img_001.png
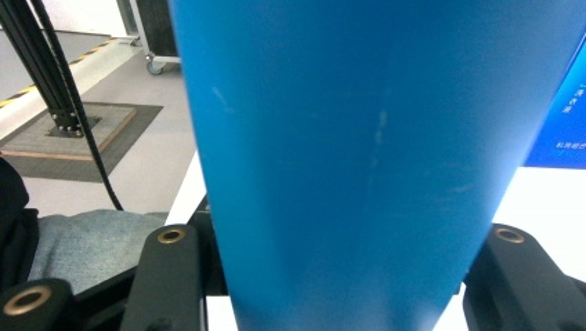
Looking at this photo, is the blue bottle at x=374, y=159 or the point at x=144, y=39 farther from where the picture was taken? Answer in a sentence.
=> Of the two, the blue bottle at x=374, y=159 and the point at x=144, y=39, the farther is the point at x=144, y=39.
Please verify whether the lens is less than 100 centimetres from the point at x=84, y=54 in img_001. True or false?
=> False
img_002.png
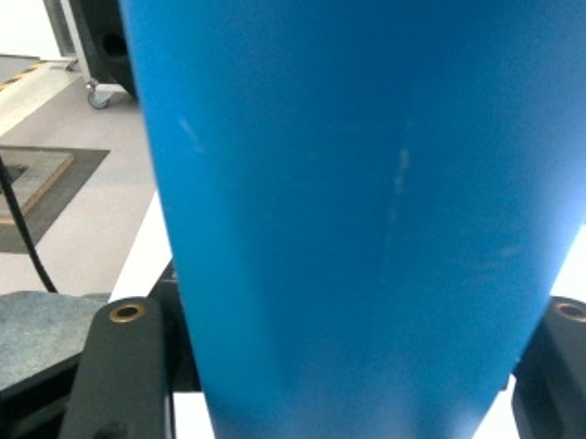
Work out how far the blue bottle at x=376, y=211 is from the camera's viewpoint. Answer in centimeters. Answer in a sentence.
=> The distance between the lens and the blue bottle at x=376, y=211 is 4.4 centimetres.
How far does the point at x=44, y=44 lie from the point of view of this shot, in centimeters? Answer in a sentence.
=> Looking through the camera, the point at x=44, y=44 is about 260.6 centimetres away.
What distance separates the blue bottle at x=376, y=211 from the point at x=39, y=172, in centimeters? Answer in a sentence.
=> From the blue bottle at x=376, y=211 to the point at x=39, y=172 it is 184.0 centimetres.
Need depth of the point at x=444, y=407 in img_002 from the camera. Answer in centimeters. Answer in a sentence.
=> The camera is separated from the point at x=444, y=407 in img_002 by 6.8 centimetres.
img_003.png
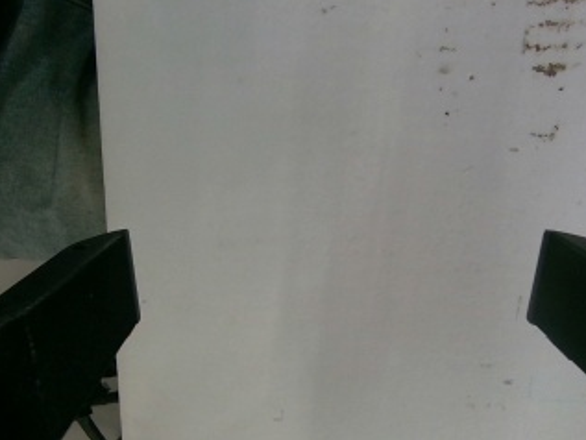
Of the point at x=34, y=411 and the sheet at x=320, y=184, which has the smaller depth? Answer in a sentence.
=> In the comparison between the point at x=34, y=411 and the sheet at x=320, y=184, the closer to the camera is the point at x=34, y=411.
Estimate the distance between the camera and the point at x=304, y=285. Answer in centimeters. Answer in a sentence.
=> Measured from the camera, the point at x=304, y=285 is 23.2 centimetres away.
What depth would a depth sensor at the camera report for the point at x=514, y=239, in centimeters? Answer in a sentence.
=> Measured from the camera, the point at x=514, y=239 is 22.2 centimetres away.
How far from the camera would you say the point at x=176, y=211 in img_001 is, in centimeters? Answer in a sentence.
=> The point at x=176, y=211 in img_001 is at a depth of 23.0 centimetres.
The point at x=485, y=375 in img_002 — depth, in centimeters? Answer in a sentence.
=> Along the camera's viewing axis, the point at x=485, y=375 in img_002 is 6.6 centimetres out.
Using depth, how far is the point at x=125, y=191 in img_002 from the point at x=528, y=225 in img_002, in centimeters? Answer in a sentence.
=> From the point at x=125, y=191 in img_002 to the point at x=528, y=225 in img_002 it is 157.2 centimetres.
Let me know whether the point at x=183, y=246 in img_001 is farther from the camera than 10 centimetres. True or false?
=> False
